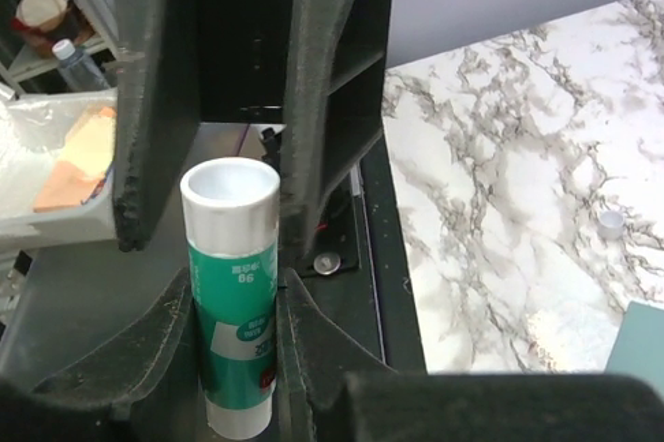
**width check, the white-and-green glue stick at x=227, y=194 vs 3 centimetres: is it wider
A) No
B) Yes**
A

